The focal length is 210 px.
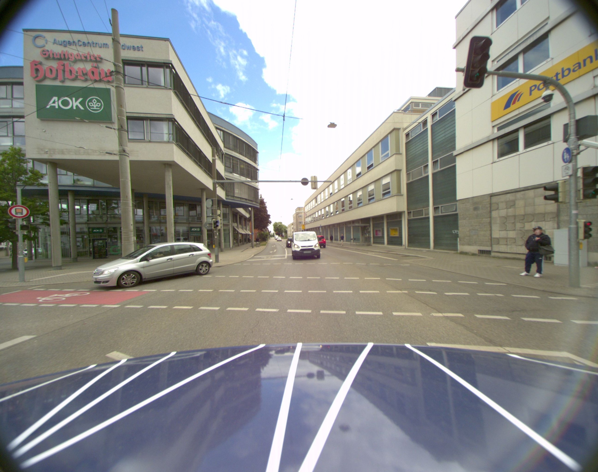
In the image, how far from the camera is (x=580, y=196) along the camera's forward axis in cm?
540

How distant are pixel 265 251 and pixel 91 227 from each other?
1890 cm

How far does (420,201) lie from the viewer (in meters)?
18.2

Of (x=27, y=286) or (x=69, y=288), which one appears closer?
(x=69, y=288)

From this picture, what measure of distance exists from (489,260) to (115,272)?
56.6 ft

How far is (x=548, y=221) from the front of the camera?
9100 mm

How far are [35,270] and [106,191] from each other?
9296mm

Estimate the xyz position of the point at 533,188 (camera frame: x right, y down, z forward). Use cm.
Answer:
(1064, -227, 958)

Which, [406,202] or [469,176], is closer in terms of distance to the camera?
[469,176]

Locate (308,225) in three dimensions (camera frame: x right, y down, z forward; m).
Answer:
(2.81, -4.44, 70.01)

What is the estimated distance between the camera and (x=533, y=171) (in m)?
9.52

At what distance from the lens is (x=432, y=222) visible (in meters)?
16.9

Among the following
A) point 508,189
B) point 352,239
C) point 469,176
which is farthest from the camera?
point 352,239

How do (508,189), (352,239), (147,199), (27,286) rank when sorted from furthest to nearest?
(352,239) → (147,199) → (508,189) → (27,286)

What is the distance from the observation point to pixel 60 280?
10.1 metres

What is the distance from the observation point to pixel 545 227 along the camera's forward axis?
362 inches

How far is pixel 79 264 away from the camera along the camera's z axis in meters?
19.1

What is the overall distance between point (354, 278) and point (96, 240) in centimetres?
2856

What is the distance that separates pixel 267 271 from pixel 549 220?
12789mm

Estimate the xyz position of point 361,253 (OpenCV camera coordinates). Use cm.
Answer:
(549, 137, 1867)

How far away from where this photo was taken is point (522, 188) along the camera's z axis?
32.8 ft

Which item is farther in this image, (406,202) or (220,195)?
(220,195)

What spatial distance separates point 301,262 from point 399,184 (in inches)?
521
